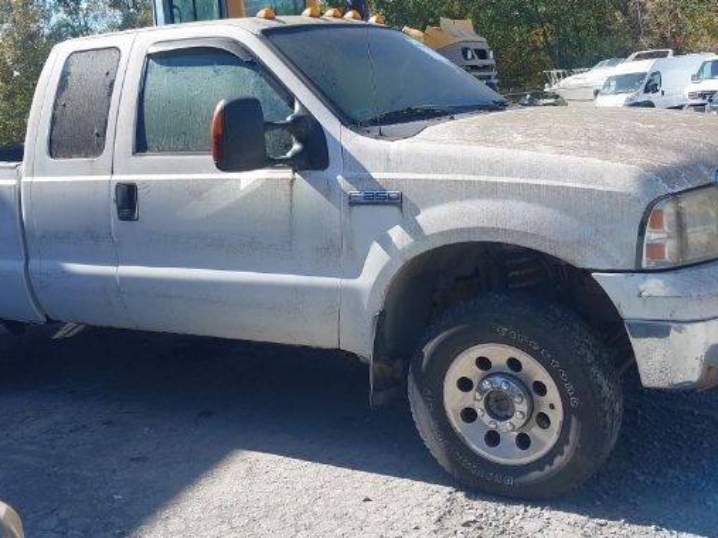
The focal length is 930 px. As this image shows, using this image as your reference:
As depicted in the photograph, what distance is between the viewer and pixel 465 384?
3790 millimetres

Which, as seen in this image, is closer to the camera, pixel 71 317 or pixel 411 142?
pixel 411 142

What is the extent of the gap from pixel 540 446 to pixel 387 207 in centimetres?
111

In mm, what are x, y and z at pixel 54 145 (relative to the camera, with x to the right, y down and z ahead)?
(-1615, -656, 4807)

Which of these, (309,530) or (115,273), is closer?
(309,530)

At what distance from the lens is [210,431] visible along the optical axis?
4.72m

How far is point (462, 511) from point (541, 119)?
170 cm

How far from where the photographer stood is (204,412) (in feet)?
16.4

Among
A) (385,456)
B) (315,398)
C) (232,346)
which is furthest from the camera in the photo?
(232,346)

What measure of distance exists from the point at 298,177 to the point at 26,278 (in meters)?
1.87

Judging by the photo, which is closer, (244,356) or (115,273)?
(115,273)

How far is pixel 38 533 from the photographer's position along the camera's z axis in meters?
3.75

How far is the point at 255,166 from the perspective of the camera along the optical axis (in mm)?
3924

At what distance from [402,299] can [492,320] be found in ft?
1.61

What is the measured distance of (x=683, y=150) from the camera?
139 inches

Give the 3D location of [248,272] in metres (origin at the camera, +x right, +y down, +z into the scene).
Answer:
(-0.50, 0.01, 4.19)

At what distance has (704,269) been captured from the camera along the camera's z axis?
3423 millimetres

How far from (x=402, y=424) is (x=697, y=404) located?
142 centimetres

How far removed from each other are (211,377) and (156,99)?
1820 mm

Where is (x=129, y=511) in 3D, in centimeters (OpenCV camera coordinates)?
(-96, 101, 389)

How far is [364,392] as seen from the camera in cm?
517

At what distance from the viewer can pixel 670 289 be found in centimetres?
334

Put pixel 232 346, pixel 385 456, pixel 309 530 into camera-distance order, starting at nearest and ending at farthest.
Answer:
1. pixel 309 530
2. pixel 385 456
3. pixel 232 346
